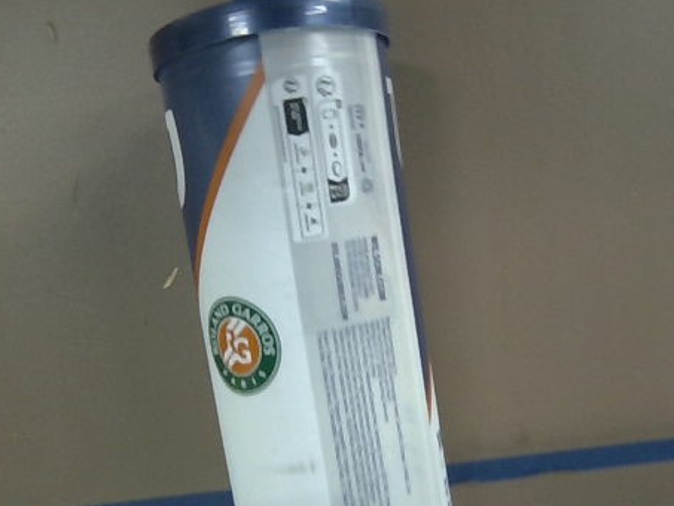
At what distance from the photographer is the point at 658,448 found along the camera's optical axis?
0.287 meters

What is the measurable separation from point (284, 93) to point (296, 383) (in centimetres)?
8.3

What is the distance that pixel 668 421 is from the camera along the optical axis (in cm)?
28.6

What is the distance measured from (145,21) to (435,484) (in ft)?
0.648

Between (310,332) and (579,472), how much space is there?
15.4 centimetres

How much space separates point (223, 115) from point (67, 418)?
147 millimetres

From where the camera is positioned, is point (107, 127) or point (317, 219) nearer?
point (317, 219)

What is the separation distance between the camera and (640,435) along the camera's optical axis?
0.938 feet

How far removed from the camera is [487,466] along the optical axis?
0.282m

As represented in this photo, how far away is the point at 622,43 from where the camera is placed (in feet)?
0.909

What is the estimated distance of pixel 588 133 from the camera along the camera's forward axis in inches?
10.94

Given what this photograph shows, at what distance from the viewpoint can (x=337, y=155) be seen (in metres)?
0.199

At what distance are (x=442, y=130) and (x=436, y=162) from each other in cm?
1.3

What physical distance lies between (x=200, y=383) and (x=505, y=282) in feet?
0.422

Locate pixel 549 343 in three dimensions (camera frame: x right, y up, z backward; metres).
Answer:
(0.086, -0.037, -0.281)

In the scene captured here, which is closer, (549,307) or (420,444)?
(420,444)

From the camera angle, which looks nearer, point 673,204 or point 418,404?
point 418,404

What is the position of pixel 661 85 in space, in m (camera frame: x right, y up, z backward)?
(0.128, 0.066, -0.279)

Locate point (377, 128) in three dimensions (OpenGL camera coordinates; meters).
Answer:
(0.012, 0.037, -0.207)

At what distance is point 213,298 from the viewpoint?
0.212 meters

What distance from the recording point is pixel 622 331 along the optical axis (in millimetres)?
283
